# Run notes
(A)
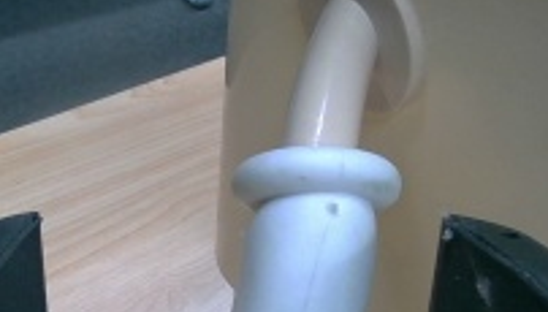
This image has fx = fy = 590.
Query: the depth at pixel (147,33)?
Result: around 1.606m
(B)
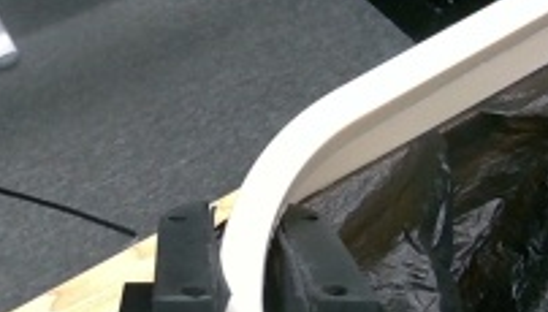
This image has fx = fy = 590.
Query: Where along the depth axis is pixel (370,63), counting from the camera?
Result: around 1.465m
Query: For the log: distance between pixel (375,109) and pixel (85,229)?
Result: around 1.115m
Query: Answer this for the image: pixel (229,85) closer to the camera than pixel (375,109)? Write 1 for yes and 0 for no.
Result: 0
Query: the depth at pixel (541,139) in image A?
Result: around 0.108m
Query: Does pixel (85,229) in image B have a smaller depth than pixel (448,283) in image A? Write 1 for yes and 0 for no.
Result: 0
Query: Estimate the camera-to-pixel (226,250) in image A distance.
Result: around 0.249m
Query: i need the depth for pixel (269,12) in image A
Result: around 0.164m
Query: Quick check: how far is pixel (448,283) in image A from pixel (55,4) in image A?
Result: around 1.741m
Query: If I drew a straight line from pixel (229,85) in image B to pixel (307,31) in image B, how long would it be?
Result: around 0.264m
